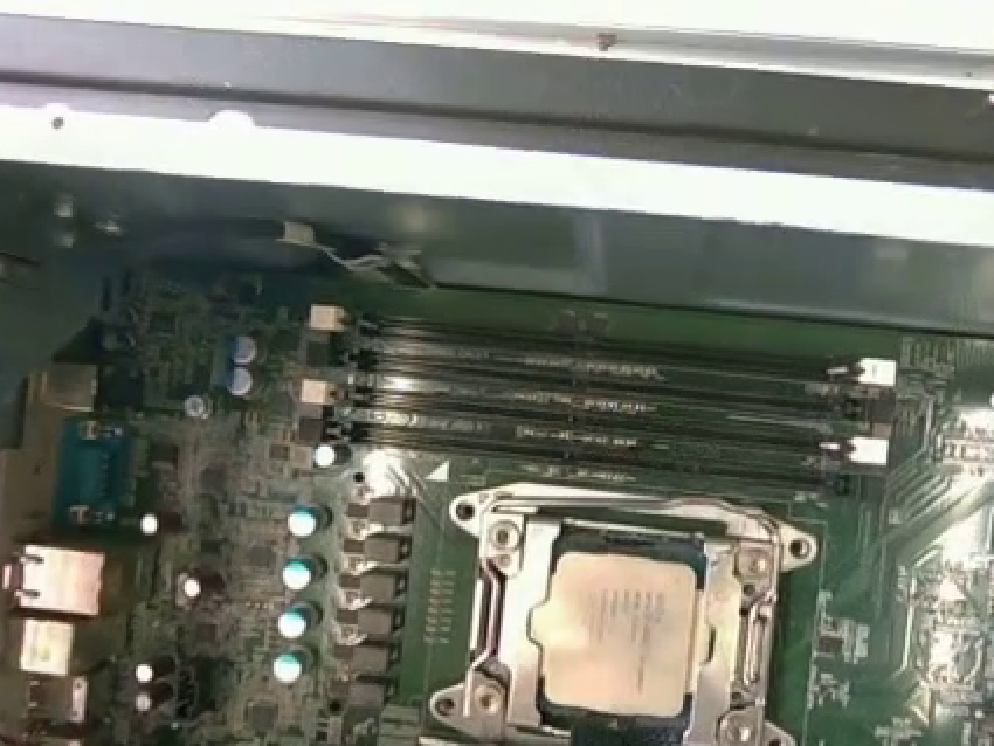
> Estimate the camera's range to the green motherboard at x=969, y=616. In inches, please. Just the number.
10.2
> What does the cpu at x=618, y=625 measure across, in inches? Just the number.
1.8
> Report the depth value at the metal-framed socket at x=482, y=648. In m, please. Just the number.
0.262
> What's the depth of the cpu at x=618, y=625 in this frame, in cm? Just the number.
25.7
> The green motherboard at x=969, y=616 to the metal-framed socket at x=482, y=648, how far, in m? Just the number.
0.137
